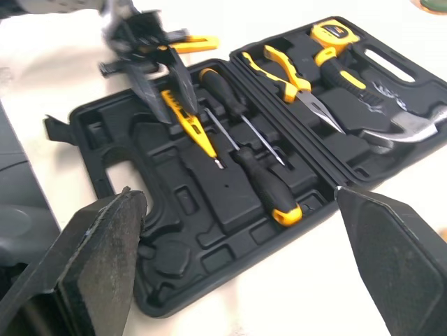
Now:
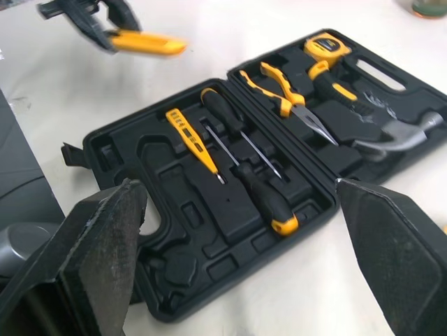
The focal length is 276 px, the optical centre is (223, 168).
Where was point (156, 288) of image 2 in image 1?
[144, 278]
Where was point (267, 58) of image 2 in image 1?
[271, 41]
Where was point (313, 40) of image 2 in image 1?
[321, 26]
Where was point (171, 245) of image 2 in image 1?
[162, 232]
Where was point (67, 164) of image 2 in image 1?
[50, 139]
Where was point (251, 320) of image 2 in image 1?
[247, 316]
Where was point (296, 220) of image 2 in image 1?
[299, 210]
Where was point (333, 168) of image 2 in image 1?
[340, 157]
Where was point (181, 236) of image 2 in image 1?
[174, 223]
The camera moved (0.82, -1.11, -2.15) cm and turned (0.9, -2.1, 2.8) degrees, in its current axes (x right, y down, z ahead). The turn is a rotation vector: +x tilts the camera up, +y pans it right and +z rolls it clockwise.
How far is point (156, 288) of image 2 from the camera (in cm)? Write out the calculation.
Same point in image 1: (144, 278)
Lens distortion: small
With the camera's turn undone = (144, 278) rotated by (-0.9, 2.1, -2.8) degrees = (160, 285)
Parallax in x = 160 − 156 = 4 px, too small to triangulate
Depth ≈ 22.6 cm
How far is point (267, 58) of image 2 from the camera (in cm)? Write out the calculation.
Same point in image 1: (271, 41)
Lens distortion: small
With the camera's turn undone = (271, 41) rotated by (-0.9, 2.1, -2.8) degrees = (275, 43)
Parallax in y = 43 − 58 = -15 px
Pixels from centre = 43 − 168 = -125 px
Depth = (focal length × move down − pixels from centre × move ahead) ÷ parallax = (276 × (-1.11) − (-125) × (-2.15)) ÷ (-15) = (-306.36 − 268.75) ÷ (-15) = -575.11 ÷ (-15) = 38.3 cm
